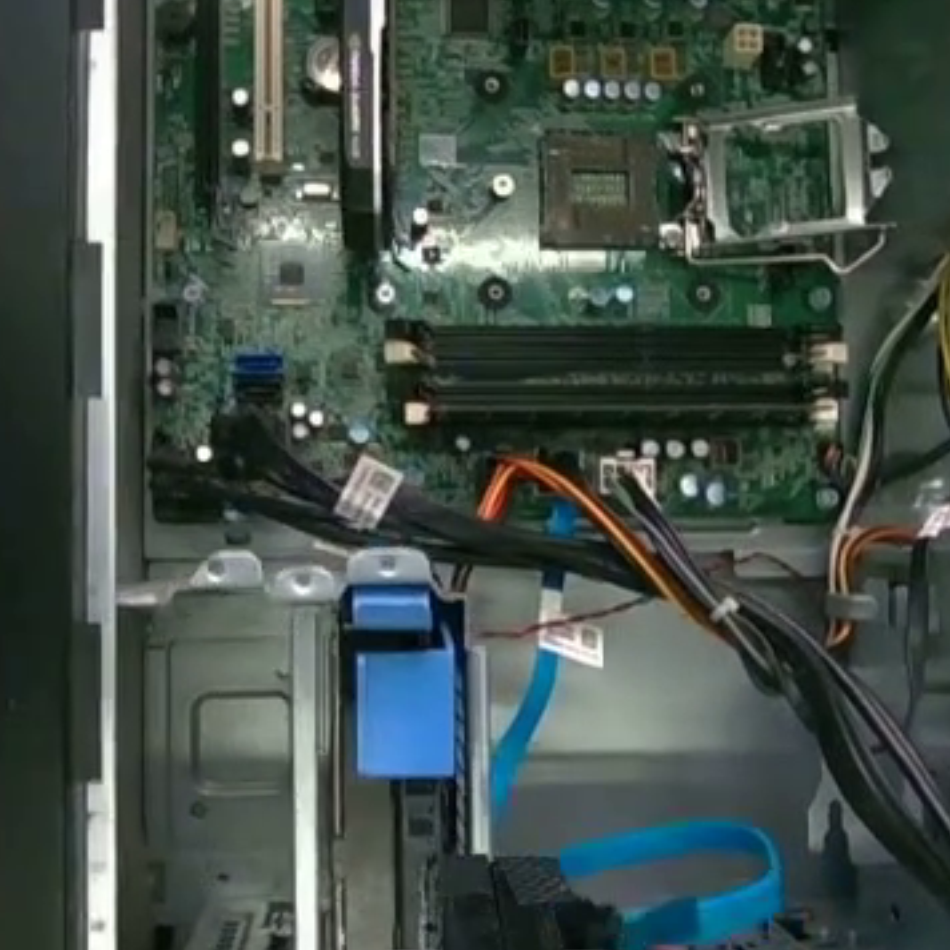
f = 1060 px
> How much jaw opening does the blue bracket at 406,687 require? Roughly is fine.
Something like 2 cm.
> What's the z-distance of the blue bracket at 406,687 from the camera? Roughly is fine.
Approximately 22 cm.
